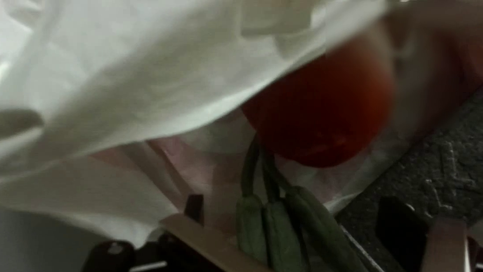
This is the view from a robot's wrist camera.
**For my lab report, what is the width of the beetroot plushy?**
~65 mm.

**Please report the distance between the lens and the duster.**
~179 mm.

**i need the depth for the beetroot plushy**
~141 mm.

